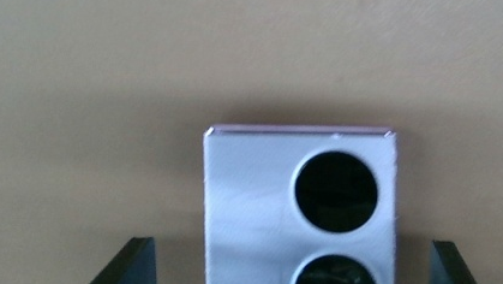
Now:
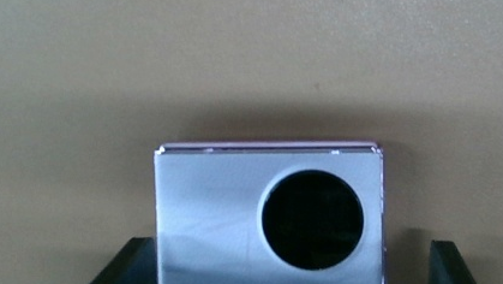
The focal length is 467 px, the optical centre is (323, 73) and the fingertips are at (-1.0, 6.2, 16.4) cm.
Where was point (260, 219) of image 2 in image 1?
[293, 191]
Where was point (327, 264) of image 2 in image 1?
[347, 228]
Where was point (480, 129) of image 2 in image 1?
[478, 120]
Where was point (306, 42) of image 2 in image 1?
[332, 43]
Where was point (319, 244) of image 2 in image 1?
[341, 213]
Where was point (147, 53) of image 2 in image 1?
[194, 49]
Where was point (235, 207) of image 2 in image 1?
[271, 180]
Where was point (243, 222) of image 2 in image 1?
[277, 192]
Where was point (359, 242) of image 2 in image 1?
[375, 211]
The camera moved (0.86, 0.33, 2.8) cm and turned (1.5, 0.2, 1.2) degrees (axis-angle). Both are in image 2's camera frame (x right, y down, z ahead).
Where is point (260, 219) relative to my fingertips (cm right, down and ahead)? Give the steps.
Match in image 1: (293, 191)
Lens distortion: small
Without the rotation = (293, 191) rotated by (-1.5, -0.2, -1.2) degrees = (294, 205)
Shift in x = 294 - 260 = 34 px
Pixels from centre = 294 - 323 = -29 px
Depth = (focal length * move right - pixels from centre * move ahead) / shift = (467 * 0.86 - (-29) * 2.8) / 34 = (401.62 - (-81.2)) / 34 = 482.82 / 34 = 14.2 cm
Right of the camera = (x - centre x) * depth / focal length = (260 - 323) * 14.2 / 467 = -1.9 cm
Down from the camera = (y - centre y) * depth / focal length = (219 - 73) * 14.2 / 467 = 4.4 cm
Offset = (right, down, depth) - fingertips = (-1.9, 4.4, 14.2) - (-1.0, 6.2, 16.4) = (-0.9, -1.8, -2.2) cm
Is that point where the fingertips would close? no
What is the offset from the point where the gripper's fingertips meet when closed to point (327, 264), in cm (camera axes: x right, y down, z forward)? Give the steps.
Match in image 1: (347, 228)
Lens distortion: small
Without the rotation = (347, 228) rotated by (-1.5, -0.2, -1.2) degrees = (349, 241)
Shift in y = 241 - 264 = -23 px
Pixels from centre = 241 - 73 = 168 px
Depth = (focal length * move down - pixels from centre * move ahead) / shift = (467 * 0.33 - 168 * 2.8) / (-23) = (154.11 - 470.4) / (-23) = -316.29 / (-23) = 13.8 cm
Right of the camera = (x - centre x) * depth / focal length = (327 - 323) * 13.8 / 467 = 0.1 cm
Down from the camera = (y - centre y) * depth / focal length = (264 - 73) * 13.8 / 467 = 5.6 cm
Offset = (right, down, depth) - fingertips = (0.1, 5.6, 13.8) - (-1.0, 6.2, 16.4) = (1.1, -0.6, -2.6) cm
Is that point where the fingertips would close? maybe
